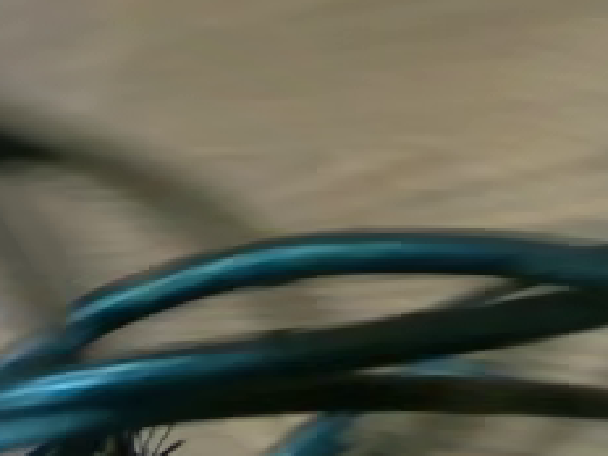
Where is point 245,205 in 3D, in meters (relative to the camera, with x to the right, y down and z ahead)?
(-0.027, -0.012, 0.441)

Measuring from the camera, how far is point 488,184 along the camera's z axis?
1.078ft

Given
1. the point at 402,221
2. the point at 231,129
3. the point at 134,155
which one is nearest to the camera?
the point at 402,221

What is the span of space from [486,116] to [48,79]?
0.42 m

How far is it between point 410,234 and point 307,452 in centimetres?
9.6

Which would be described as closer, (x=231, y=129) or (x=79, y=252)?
(x=231, y=129)

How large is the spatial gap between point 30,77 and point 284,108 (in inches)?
12.65

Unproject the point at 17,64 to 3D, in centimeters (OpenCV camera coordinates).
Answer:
(-22.2, -13.2, 72.2)

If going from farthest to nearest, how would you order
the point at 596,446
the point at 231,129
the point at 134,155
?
the point at 134,155 > the point at 231,129 > the point at 596,446

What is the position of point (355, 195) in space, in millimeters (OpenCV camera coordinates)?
(24, -15, 383)

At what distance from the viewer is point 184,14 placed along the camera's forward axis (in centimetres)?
55.1

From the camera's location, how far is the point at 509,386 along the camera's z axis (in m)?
0.30

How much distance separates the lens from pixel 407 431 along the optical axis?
32.3 centimetres

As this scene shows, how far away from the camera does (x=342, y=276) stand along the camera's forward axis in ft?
1.24

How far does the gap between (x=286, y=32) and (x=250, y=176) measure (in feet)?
0.27

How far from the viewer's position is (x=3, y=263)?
616 mm

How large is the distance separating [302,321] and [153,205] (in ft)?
0.50

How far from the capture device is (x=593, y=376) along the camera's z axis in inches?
10.70

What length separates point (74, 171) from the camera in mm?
587

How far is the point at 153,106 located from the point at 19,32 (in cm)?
26.0

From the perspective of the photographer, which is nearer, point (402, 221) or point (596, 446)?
point (596, 446)

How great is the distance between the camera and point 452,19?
37.2cm
